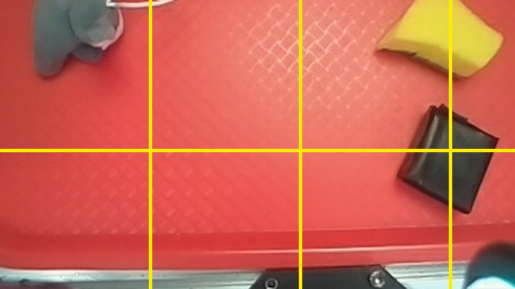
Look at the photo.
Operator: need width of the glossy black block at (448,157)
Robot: approx. 0.045 metres
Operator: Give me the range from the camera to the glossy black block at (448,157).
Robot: approx. 0.271 metres
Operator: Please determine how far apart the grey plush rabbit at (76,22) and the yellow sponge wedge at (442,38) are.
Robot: approx. 0.208 metres
